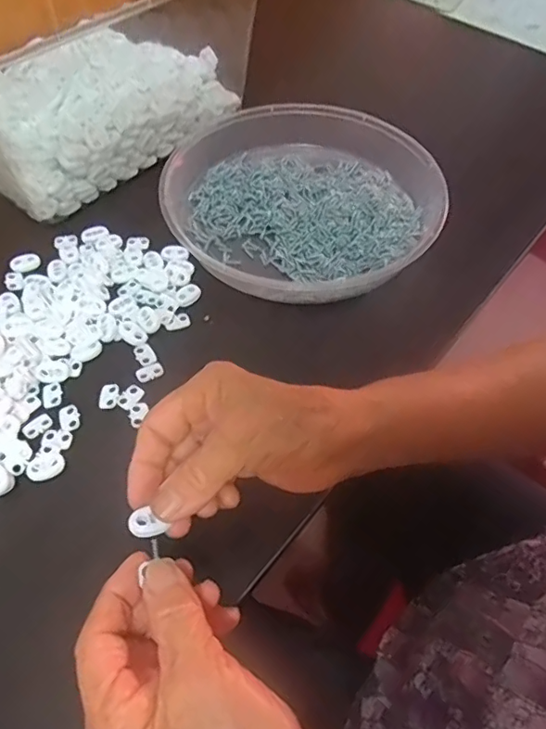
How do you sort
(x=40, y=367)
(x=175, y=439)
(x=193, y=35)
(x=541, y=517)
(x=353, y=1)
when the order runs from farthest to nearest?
(x=353, y=1) > (x=541, y=517) > (x=193, y=35) > (x=40, y=367) > (x=175, y=439)

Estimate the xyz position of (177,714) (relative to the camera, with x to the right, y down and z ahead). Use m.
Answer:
(-0.036, 0.133, 0.198)

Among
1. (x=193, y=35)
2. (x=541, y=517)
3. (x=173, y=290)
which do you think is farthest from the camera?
(x=541, y=517)

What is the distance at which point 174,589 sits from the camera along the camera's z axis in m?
0.24

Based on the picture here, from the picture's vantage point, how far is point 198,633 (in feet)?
0.73

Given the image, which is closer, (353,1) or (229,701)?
(229,701)

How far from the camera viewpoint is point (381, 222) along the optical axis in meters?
0.46

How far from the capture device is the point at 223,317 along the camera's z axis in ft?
1.34

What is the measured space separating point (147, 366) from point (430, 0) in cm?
97.3

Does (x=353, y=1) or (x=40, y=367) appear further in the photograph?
(x=353, y=1)

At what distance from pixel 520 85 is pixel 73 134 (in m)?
0.58

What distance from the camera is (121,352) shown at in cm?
38.5

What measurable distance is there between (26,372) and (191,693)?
0.805 feet

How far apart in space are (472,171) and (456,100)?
11.7 centimetres

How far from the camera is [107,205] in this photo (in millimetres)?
483

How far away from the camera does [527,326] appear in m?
1.47

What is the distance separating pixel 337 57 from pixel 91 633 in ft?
2.97

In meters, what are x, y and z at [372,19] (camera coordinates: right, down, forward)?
(0.144, -0.498, 0.775)

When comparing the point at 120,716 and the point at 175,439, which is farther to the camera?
the point at 175,439

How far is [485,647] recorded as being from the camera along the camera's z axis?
31.2cm

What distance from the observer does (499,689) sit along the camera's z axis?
0.27 metres

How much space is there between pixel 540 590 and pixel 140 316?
32.7 centimetres

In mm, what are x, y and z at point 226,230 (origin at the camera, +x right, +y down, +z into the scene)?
(-40, -116, 462)
